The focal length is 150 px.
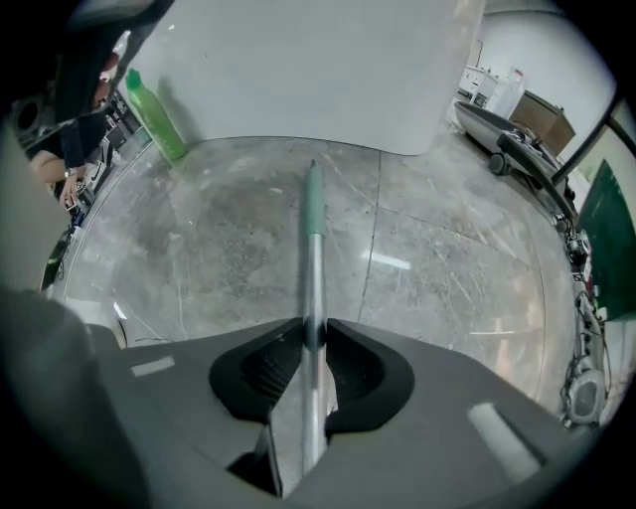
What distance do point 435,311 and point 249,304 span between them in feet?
0.61

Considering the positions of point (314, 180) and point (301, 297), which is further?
point (314, 180)

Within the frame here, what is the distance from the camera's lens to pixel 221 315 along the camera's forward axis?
5.12 inches

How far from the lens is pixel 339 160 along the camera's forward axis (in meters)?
0.21

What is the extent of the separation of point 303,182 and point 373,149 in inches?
5.63

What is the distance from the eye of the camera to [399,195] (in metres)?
0.18

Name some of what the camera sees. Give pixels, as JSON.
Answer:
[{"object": "broom", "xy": [312, 248]}]

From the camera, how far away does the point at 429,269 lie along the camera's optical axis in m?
0.14

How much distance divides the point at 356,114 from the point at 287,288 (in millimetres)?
262

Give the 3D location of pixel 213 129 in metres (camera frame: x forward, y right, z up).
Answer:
(0.242, -0.234, 0.280)

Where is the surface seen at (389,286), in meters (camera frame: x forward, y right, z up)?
(0.137, 0.071, -0.034)

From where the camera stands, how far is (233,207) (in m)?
0.18

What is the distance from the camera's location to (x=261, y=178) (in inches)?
7.80

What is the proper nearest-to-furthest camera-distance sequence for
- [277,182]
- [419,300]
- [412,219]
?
[419,300] < [412,219] < [277,182]

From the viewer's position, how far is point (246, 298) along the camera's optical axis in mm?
136

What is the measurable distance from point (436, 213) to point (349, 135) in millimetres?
184

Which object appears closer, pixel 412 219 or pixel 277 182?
pixel 412 219

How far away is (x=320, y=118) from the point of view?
19.6 cm
